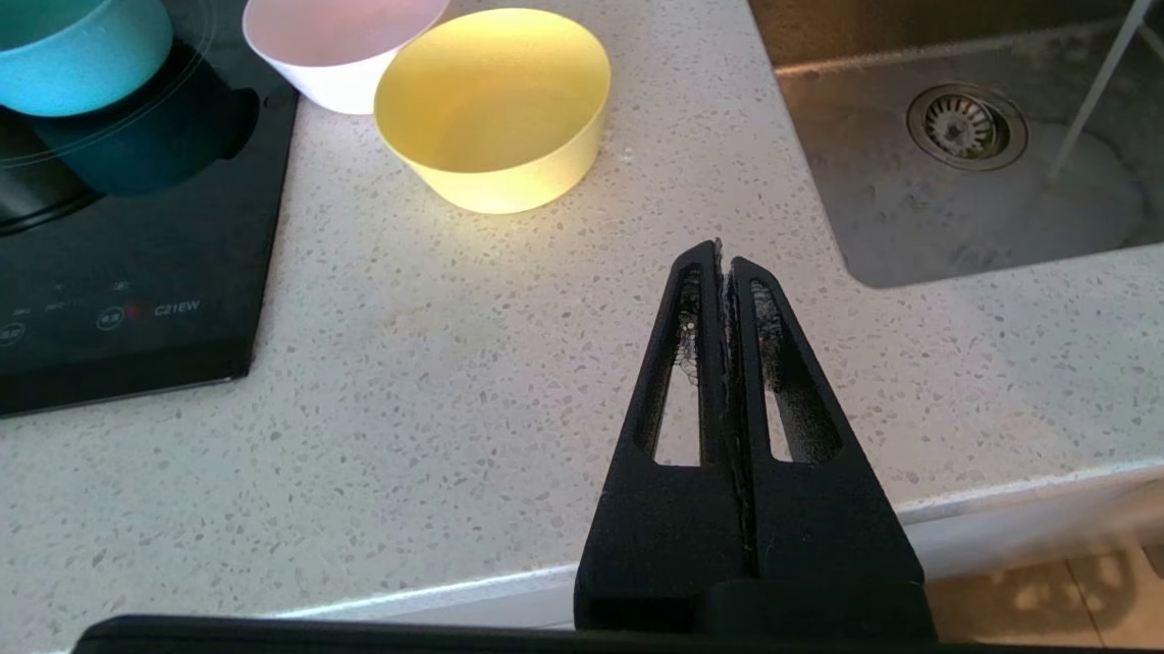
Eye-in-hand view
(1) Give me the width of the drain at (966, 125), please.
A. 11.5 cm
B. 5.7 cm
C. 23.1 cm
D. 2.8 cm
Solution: A.
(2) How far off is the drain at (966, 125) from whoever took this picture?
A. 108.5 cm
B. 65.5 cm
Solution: B.
